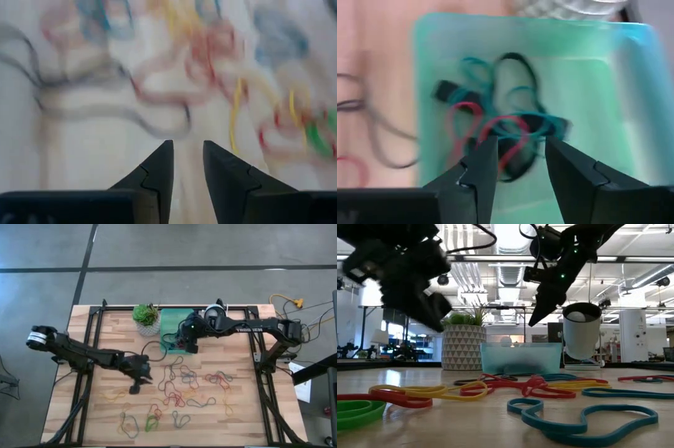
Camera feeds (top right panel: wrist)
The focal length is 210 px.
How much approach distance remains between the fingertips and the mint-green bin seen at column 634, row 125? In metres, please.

0.149

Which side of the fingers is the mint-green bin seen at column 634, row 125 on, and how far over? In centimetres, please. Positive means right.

+15.7

